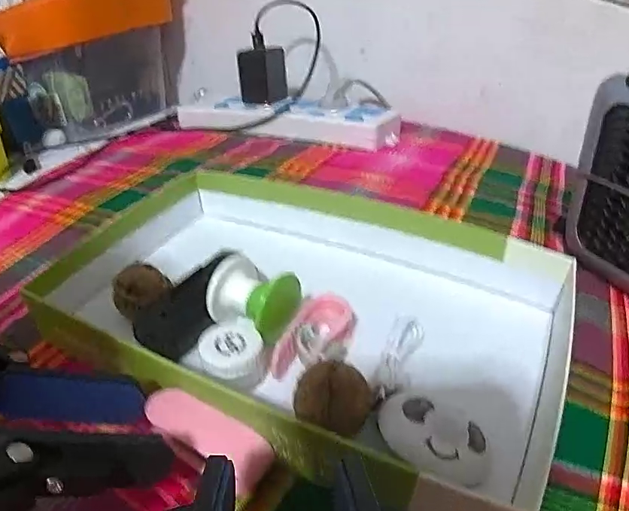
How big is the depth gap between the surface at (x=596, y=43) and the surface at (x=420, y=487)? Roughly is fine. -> about 26 centimetres
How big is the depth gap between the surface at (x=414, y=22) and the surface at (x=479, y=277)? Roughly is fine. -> about 23 centimetres
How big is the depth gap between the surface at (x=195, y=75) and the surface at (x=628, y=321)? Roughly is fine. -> about 42 centimetres
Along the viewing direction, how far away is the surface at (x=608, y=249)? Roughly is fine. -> about 25 centimetres
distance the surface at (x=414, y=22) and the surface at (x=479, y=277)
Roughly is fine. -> about 37 centimetres
